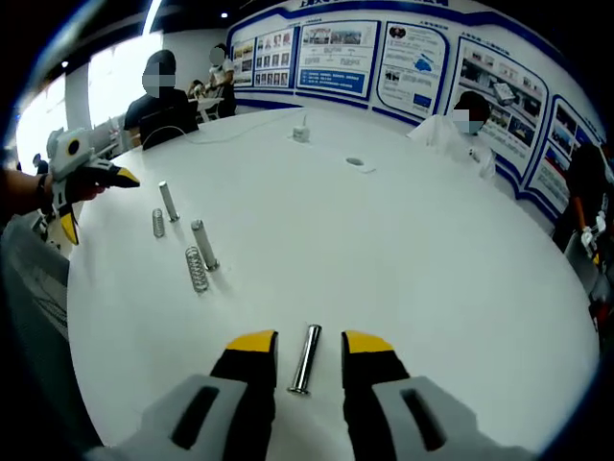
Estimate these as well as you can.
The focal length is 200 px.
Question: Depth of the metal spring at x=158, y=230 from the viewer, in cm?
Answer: ~21.3 cm

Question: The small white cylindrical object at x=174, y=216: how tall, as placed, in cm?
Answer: ~5.5 cm

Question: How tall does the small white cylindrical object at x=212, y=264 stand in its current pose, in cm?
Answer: ~5.8 cm

